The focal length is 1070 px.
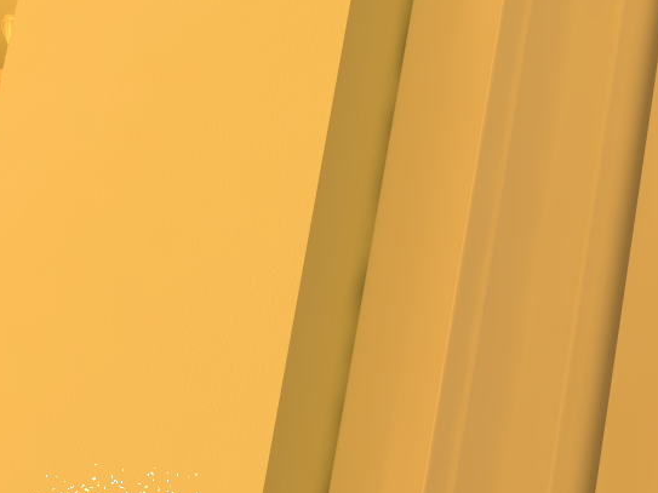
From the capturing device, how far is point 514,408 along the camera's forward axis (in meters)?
0.69

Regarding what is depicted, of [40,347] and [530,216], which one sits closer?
[530,216]

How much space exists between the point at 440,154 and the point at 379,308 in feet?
0.34

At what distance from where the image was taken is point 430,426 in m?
0.63

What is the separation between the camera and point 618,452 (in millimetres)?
687

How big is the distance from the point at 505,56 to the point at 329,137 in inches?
4.8

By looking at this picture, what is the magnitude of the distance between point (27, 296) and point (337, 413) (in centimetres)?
26

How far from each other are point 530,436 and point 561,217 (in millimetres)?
144

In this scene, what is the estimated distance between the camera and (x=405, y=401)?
642 mm

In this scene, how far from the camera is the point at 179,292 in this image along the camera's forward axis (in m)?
0.69

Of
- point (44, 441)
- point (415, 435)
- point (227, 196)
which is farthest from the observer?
point (44, 441)

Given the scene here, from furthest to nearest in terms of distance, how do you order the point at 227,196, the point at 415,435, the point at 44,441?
the point at 44,441, the point at 227,196, the point at 415,435

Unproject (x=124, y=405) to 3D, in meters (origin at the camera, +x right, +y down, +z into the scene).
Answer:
(-0.13, 0.10, 0.70)

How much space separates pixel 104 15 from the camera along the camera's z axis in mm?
796

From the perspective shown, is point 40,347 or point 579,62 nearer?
point 579,62

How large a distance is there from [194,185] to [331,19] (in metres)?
0.14

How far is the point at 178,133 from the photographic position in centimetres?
72

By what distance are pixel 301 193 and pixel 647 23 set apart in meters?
0.28

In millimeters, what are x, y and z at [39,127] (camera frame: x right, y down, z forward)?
(-217, -89, 817)

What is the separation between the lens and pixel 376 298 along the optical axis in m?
0.67

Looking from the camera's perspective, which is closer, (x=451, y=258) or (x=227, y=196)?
(x=451, y=258)

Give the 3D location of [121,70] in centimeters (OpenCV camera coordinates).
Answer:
(-15, -12, 77)

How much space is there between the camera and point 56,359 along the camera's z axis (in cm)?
75
